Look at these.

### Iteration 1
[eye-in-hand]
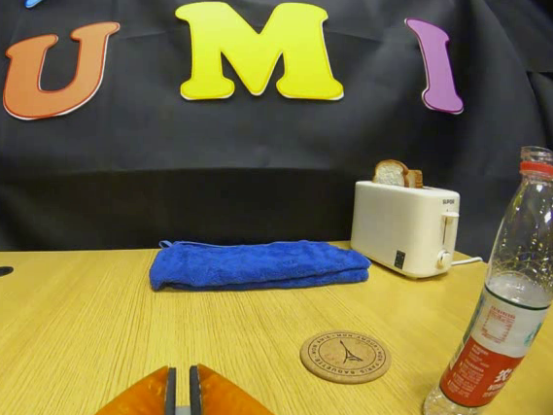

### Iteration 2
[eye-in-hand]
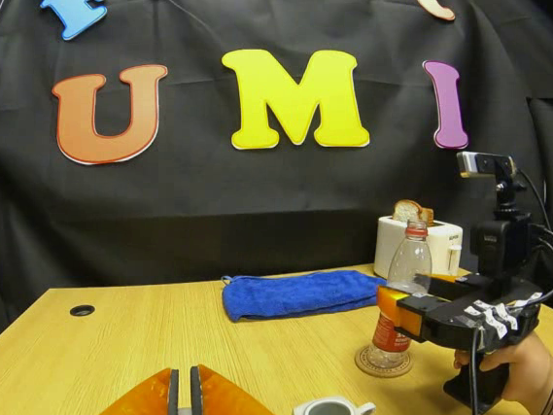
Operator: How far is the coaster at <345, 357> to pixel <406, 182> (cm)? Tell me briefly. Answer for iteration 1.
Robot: I'd say 38.1 cm.
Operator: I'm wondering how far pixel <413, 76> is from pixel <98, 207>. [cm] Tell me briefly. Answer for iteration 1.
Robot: I get 80.2 cm.
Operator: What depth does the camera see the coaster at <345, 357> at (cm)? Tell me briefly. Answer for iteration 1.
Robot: About 26.2 cm from the camera.
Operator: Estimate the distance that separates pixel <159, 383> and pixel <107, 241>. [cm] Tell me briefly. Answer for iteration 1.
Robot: They're about 55.1 cm apart.
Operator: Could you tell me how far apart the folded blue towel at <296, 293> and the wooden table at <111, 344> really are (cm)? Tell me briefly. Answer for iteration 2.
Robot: About 35.5 cm apart.
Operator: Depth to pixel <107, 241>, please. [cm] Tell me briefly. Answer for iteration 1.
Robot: Looks like 56.9 cm.
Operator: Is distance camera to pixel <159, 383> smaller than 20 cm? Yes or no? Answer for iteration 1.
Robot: Yes.
